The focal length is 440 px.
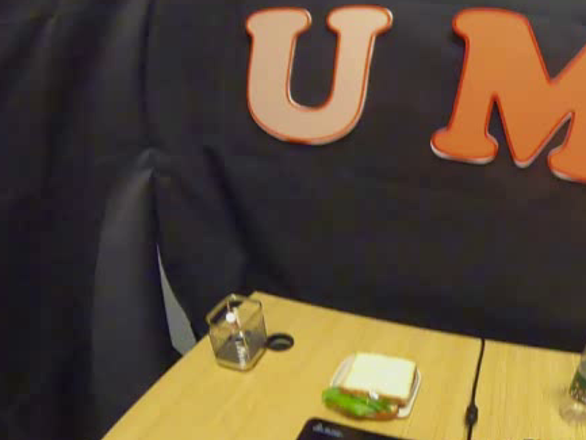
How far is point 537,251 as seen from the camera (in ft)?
2.029

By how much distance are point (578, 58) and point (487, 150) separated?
0.716 feet

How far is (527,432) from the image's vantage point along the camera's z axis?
40.8 cm

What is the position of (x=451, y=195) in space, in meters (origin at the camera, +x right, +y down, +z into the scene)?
(0.256, -0.047, 0.663)

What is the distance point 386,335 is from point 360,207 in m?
0.258

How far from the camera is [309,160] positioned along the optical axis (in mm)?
780

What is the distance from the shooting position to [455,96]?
1.960 feet

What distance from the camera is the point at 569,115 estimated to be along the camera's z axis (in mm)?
515

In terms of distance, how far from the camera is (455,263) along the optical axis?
710mm

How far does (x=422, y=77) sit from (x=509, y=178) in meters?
0.228

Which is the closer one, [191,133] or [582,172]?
[582,172]

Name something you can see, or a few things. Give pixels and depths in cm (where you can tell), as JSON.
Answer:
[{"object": "small glass jar", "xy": [234, 332]}, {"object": "sandwich plate", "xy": [375, 386], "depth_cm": 47.9}]

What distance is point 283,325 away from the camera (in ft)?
2.305

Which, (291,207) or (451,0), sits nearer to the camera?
(451,0)

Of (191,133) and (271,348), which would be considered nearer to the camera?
(271,348)

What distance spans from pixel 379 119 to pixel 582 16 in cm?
36.6

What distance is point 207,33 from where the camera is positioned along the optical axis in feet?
2.643

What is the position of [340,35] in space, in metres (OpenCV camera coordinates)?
(0.046, -0.338, 0.653)
